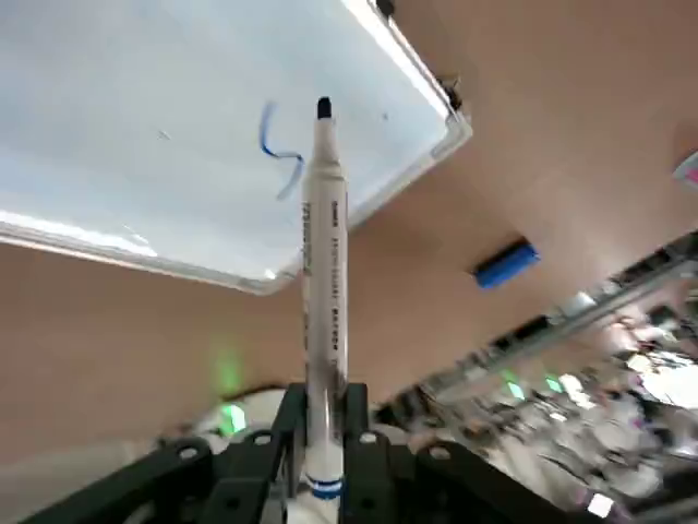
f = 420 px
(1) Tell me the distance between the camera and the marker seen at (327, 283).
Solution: The marker seen at (327, 283) sits about 13.8 centimetres away.
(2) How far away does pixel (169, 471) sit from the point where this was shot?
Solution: 9.5 centimetres or so.
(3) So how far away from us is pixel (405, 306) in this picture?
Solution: Roughly 73.1 centimetres.
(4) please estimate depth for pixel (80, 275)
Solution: 38.3 centimetres.
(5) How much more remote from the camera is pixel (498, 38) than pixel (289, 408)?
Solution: 21.9 centimetres more distance.
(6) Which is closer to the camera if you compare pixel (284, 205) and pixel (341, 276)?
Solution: Pixel (341, 276).
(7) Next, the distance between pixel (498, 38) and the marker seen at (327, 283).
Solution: About 31.5 centimetres.
